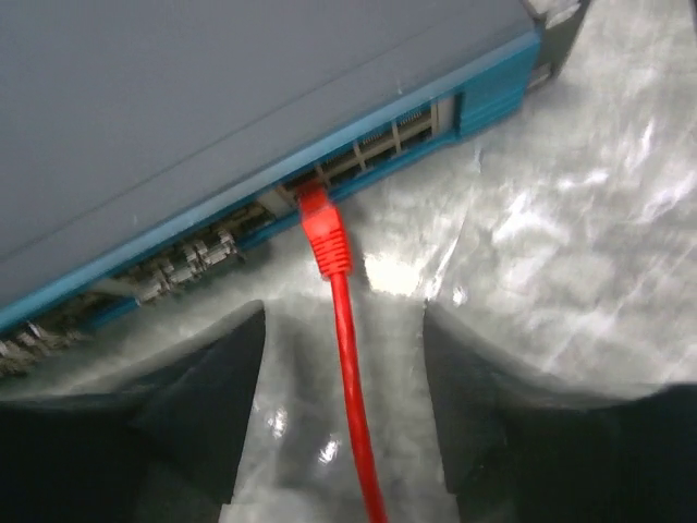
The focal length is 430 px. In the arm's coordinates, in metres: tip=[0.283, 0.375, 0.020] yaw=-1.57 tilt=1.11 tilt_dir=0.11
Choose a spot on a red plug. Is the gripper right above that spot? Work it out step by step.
Red plug: at (323, 233)
Going straight down, the gripper lands at: (341, 312)
Gap right in the picture ≈ -0.003 m
Gap up in the picture ≈ 0.025 m
Picture right, in the arm's axes = (cos(yaw), sin(yaw)) = (cos(-1.57), sin(-1.57)) = (0.001, -1.000)
Picture up, in the arm's axes = (-sin(yaw), cos(yaw)) = (1.000, 0.001)
Move = gap right · picture right + gap up · picture up = -0.003 · (0.001, -1.000) + 0.025 · (1.000, 0.001) = (0.025, 0.003) m
New position = tip + move = (0.283, 0.375) + (0.025, 0.003) = (0.308, 0.378) m
Distance to move = √(0.025² + 0.003²) = 0.025 m
Lined up (within 0.02 m)? 0.025 ≥ 0.02, so no
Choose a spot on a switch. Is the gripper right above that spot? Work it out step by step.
Switch: at (219, 109)
Going straight down, the gripper lands at: (341, 312)
Gap right in the picture ≈ -0.031 m
Gap up in the picture ≈ 0.061 m
Picture right, in the arm's axes = (cos(yaw), sin(yaw)) = (cos(-1.57), sin(-1.57)) = (0.001, -1.000)
Picture up, in the arm's axes = (-sin(yaw), cos(yaw)) = (1.000, 0.001)
Move = gap right · picture right + gap up · picture up = -0.031 · (0.001, -1.000) + 0.061 · (1.000, 0.001) = (0.061, 0.031) m
New position = tip + move = (0.283, 0.375) + (0.061, 0.031) = (0.344, 0.406) m
Distance to move = √(0.061² + 0.031²) = 0.068 m
Lined up (within 0.02 m)? 0.068 ≥ 0.02, so no
